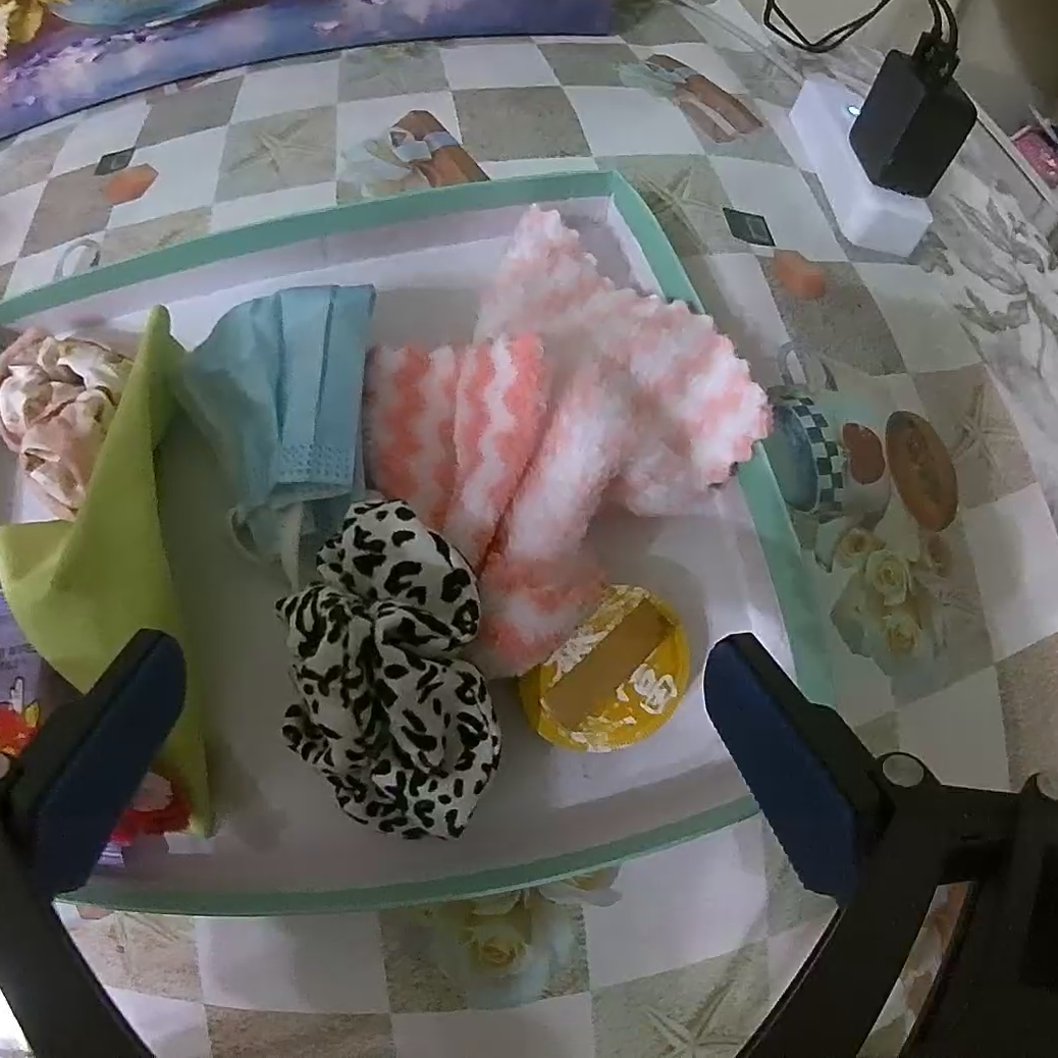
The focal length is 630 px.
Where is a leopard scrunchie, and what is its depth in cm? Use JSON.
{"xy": [391, 650], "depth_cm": 13.5}
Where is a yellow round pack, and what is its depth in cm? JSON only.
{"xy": [606, 681], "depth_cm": 16.2}
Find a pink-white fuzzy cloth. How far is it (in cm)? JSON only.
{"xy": [571, 397], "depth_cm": 16.5}
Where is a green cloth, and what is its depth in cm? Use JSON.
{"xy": [113, 537], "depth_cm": 15.5}
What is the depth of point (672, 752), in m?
0.164
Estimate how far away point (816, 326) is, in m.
0.234
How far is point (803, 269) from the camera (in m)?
0.248
